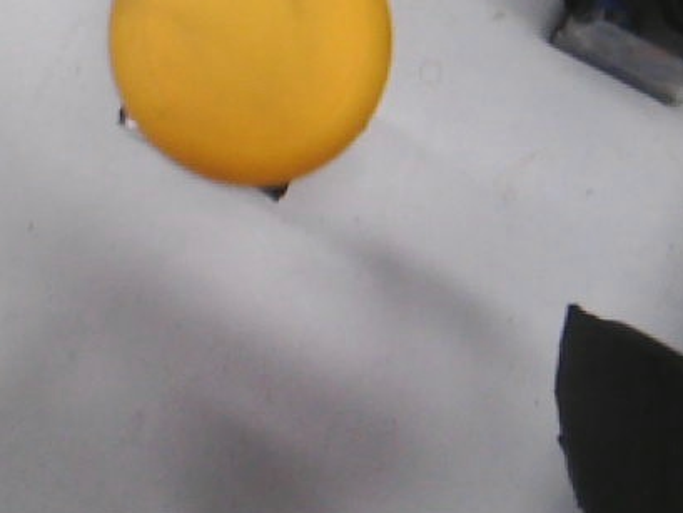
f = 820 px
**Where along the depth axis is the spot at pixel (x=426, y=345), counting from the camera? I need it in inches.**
around 7.4 inches

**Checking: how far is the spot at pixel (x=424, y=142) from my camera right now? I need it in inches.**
around 7.3 inches

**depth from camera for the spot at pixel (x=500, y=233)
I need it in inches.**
around 7.5 inches

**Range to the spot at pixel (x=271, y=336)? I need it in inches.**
around 7.1 inches

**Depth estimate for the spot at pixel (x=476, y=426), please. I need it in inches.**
around 7.5 inches

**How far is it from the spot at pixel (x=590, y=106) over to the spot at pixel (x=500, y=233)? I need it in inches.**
around 1.4 inches

